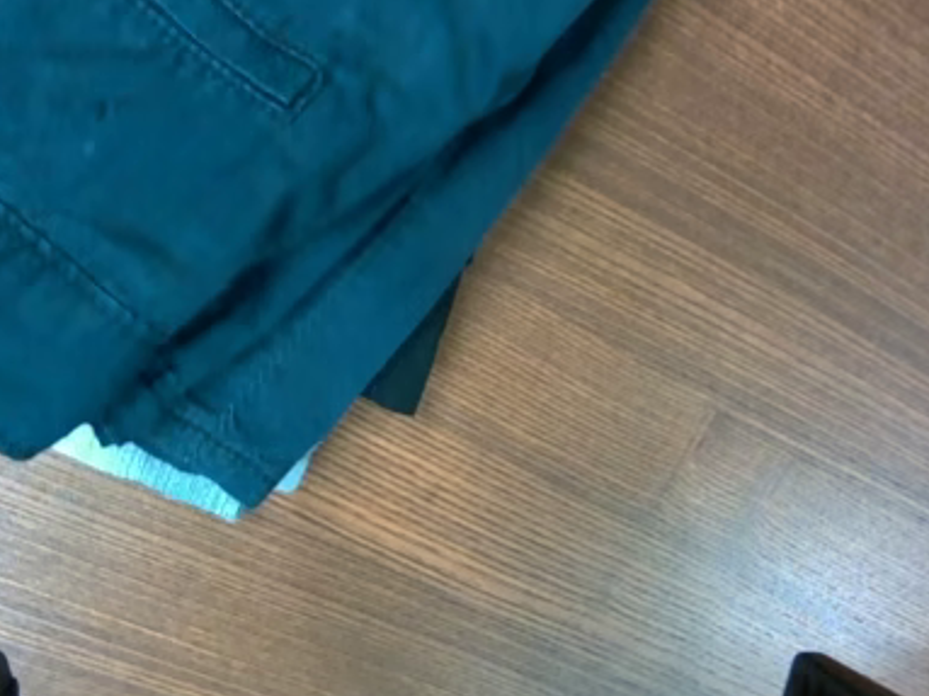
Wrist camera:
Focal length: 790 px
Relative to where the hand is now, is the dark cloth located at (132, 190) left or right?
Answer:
Left.
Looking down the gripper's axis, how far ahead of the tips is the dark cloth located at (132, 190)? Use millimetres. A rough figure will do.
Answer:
94 mm.
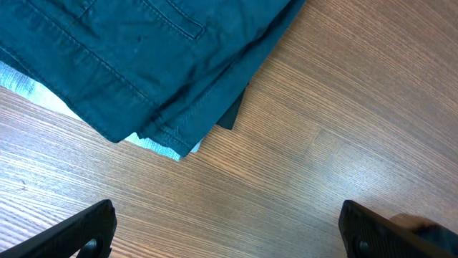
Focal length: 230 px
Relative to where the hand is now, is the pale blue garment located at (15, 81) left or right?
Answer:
Left.
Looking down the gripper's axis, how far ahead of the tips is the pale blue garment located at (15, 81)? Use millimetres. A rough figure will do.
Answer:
125 mm.
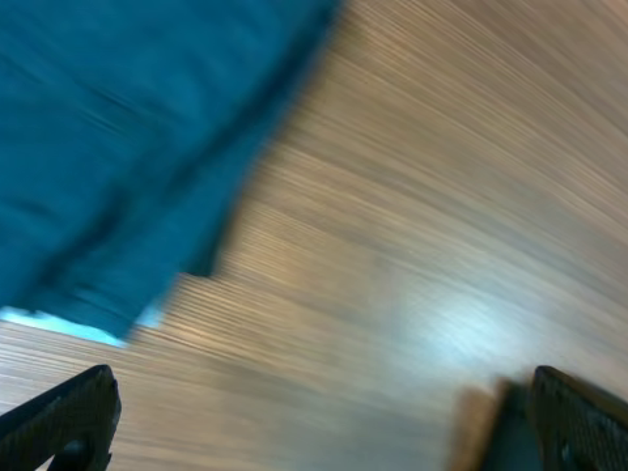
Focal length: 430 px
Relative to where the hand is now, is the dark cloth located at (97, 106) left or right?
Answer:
Left.
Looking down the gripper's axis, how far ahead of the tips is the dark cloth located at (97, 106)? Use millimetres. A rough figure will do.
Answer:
99 mm.
